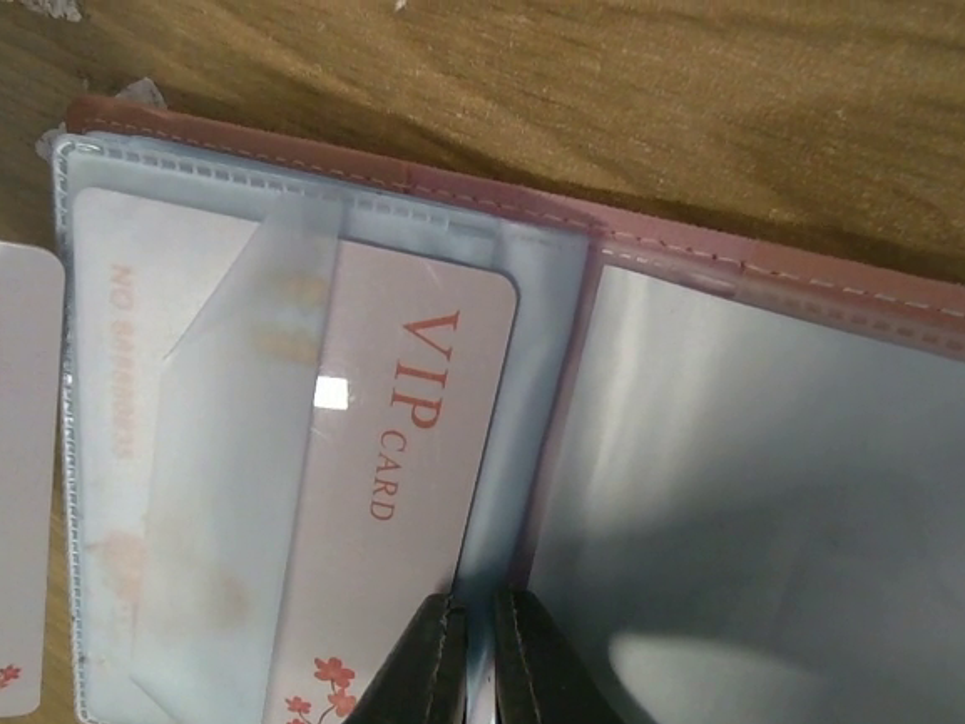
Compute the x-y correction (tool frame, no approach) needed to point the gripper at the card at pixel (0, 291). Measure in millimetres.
58 left; 50 up
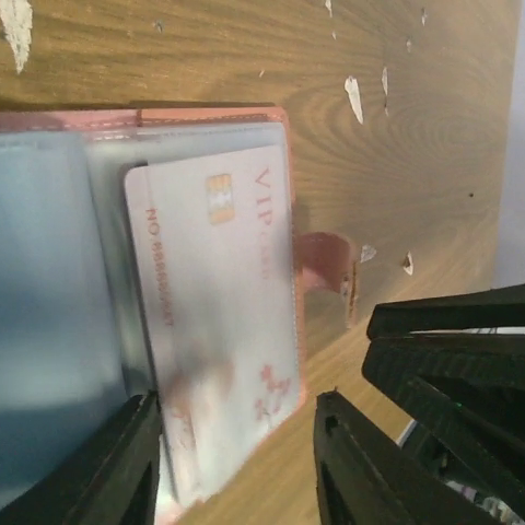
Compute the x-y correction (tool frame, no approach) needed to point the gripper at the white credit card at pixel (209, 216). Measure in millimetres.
6 left; 39 up
